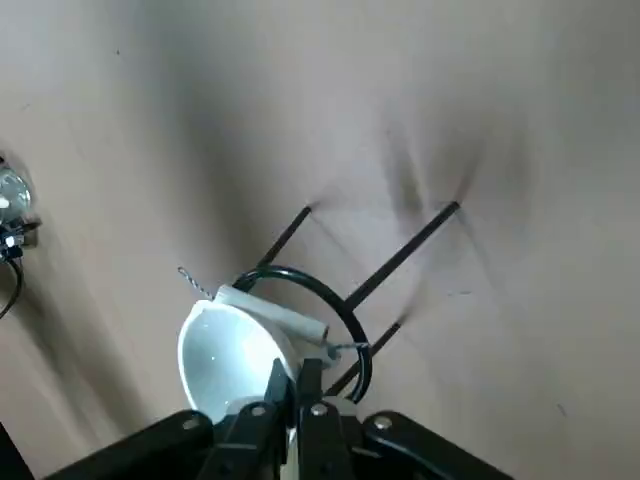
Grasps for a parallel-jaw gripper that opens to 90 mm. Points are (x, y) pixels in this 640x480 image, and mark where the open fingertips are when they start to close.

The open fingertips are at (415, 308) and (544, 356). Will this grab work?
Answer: No

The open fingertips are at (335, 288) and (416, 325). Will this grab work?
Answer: Yes

